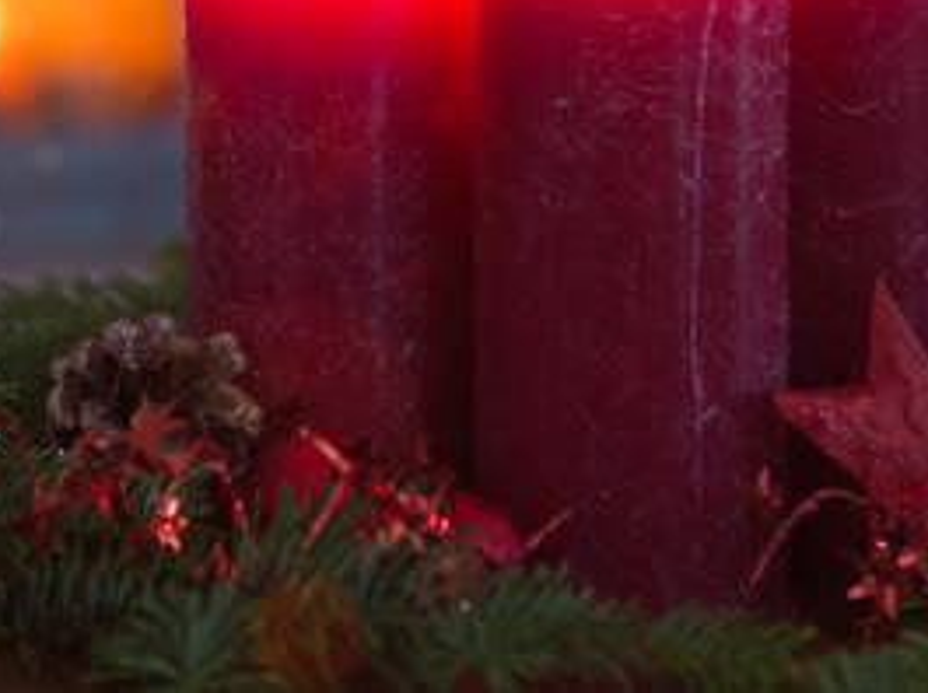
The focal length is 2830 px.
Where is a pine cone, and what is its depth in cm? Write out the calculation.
Location: (155, 379)
Opposite edges: (54, 376), (250, 397)
Size in the image = √((250 − 54)² + (397 − 376)²) = 197 px
True size ≈ 4.3 cm
Distance from the camera = focal length × true size ÷ size in the image = 2830 × 4.3 ÷ 197 = 61.8 cm
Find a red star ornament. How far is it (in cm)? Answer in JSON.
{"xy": [912, 428], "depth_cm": 60.2}
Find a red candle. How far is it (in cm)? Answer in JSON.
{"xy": [632, 215], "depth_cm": 59.2}
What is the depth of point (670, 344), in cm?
59.1
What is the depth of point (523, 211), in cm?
60.0
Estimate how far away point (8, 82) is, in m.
2.464
